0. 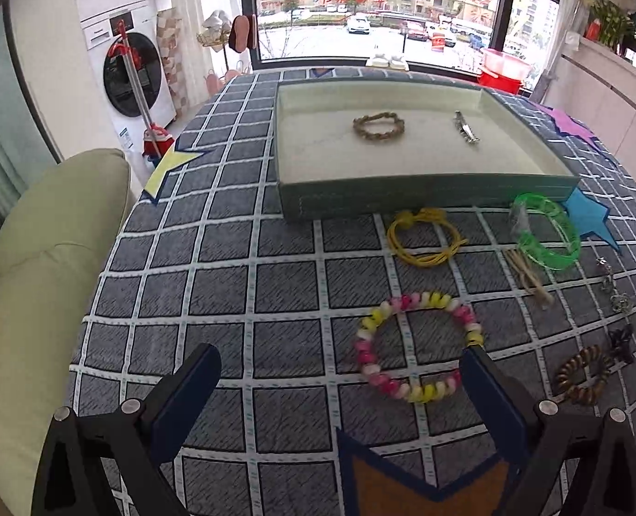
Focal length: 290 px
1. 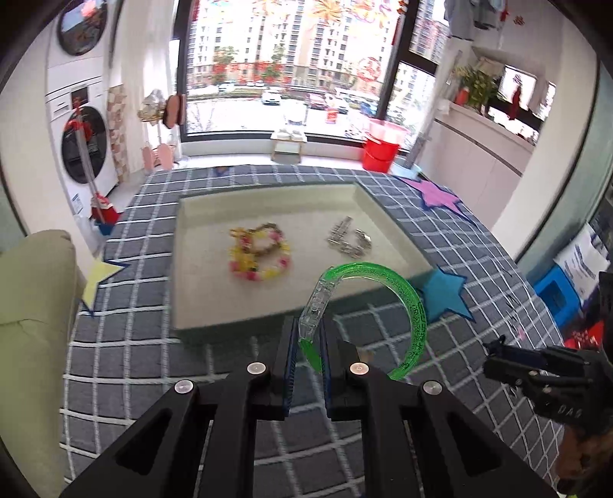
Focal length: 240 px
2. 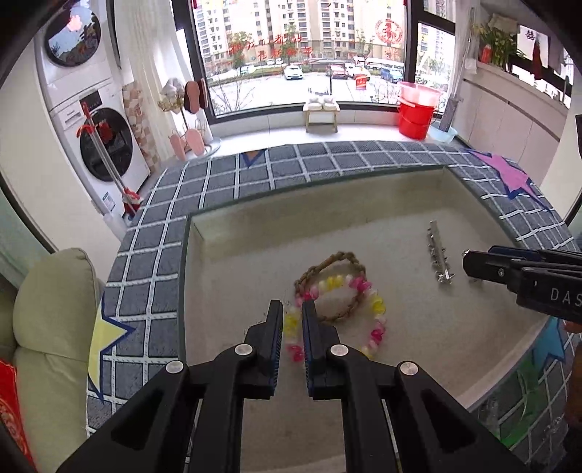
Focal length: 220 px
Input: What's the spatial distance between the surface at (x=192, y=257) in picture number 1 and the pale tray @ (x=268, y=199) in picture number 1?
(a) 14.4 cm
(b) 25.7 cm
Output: (a)
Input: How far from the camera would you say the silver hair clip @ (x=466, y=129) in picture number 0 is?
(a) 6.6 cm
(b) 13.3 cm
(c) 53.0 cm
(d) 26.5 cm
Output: (d)
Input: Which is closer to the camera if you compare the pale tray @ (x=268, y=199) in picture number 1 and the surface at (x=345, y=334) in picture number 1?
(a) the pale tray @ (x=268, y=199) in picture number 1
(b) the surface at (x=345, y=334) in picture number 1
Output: (b)
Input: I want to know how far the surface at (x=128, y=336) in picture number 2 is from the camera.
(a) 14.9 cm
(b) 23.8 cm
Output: (a)
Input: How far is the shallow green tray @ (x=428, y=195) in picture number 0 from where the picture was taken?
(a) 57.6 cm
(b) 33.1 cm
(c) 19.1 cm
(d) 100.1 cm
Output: (c)
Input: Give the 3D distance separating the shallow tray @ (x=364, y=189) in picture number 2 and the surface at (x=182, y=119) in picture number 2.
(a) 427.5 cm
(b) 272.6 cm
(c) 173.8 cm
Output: (c)
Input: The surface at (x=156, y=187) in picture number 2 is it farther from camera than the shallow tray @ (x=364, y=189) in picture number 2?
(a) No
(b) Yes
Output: (b)
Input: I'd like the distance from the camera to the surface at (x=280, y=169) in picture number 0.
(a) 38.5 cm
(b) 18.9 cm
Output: (b)
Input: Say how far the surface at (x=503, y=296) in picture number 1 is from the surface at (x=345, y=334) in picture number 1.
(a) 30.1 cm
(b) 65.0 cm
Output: (a)
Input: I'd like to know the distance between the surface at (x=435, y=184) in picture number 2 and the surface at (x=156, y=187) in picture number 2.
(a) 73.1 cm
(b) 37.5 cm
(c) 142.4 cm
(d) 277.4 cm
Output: (b)
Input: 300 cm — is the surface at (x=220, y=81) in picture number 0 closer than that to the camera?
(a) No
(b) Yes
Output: (b)
